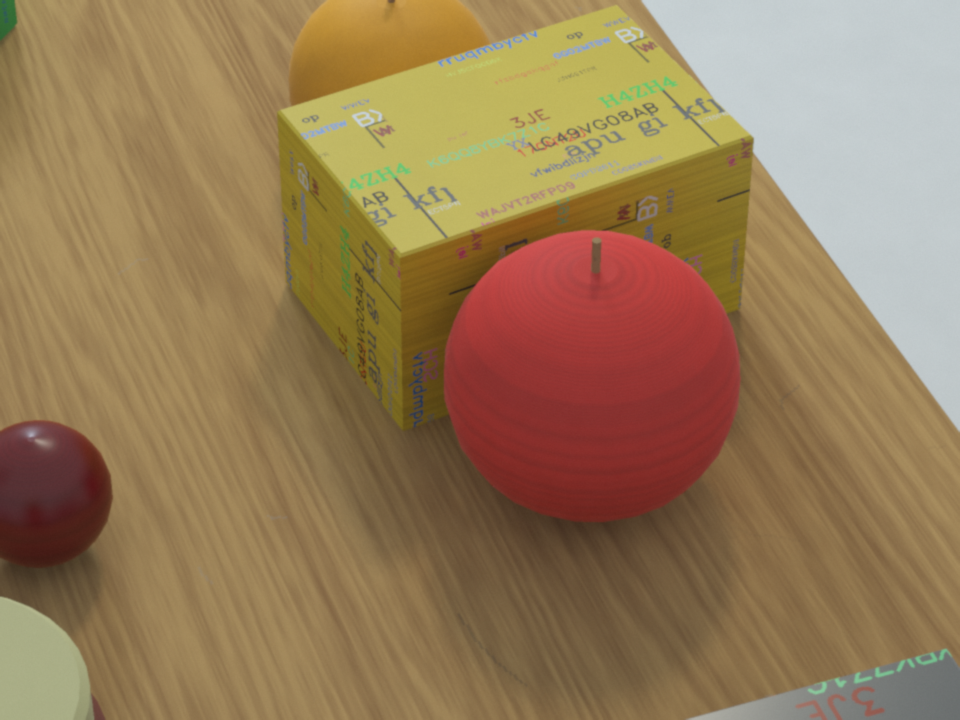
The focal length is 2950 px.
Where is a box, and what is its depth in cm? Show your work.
Pixel: (498, 185)
Opposite edges: (291, 287), (750, 134)
Span in the image = sqrt((750 - 291)**2 + (287 - 134)**2) = 484 px
True span ~ 14.7 cm
Depth = focal length * true span / span in the image = 2950 * 14.7 / 484 = 89.6 cm
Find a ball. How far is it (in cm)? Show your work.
Pixel: (50, 493)
Opposite edges: (56, 422), (56, 565)
Span in the image = 565 - 422 = 143 px
True span ~ 3.8 cm
Depth = focal length * true span / span in the image = 2950 * 3.8 / 143 = 78.4 cm
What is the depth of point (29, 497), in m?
0.775
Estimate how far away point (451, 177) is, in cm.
82.7
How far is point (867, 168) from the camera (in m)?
2.275
